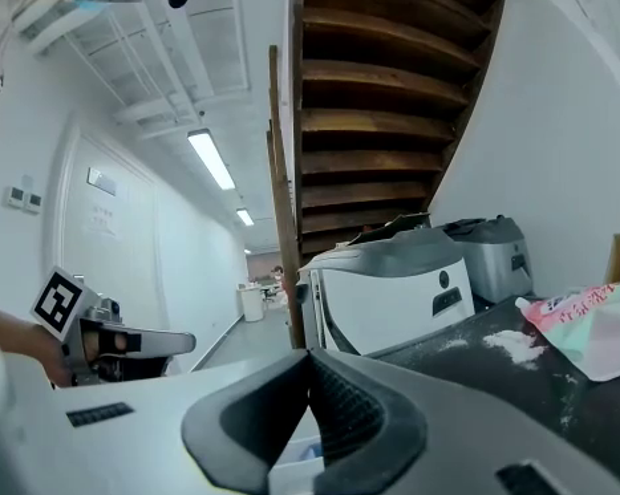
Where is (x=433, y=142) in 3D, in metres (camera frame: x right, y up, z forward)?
(0.895, 0.772, 1.235)

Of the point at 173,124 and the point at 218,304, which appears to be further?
the point at 218,304

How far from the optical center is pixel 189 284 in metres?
2.220

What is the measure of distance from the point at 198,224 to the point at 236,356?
75.98 inches

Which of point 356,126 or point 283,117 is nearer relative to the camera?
point 356,126

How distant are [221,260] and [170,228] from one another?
5.276ft

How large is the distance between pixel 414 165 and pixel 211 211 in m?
3.235

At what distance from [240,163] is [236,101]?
112.1cm

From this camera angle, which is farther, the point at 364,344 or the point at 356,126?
the point at 356,126

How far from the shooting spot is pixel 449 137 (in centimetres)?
117.0

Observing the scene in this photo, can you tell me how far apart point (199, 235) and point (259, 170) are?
1.313 metres

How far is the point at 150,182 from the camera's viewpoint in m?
1.629

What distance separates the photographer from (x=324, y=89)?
2.962 ft

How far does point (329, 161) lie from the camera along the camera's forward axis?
1.255m

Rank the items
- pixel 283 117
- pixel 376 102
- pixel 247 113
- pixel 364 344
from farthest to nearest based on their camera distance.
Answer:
pixel 247 113 > pixel 283 117 > pixel 376 102 > pixel 364 344

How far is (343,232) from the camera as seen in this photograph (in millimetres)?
1859

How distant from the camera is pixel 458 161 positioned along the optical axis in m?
1.211

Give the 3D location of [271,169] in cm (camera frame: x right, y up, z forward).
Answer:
(-34.7, 70.9, 173.5)

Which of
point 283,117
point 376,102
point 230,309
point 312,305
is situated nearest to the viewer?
point 312,305

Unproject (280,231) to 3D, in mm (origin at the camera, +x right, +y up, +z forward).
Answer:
(-244, 134, 1660)

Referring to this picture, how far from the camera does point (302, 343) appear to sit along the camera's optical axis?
1.522m

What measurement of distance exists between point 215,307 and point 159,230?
5.246 feet

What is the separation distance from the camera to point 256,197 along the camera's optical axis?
381.5 centimetres
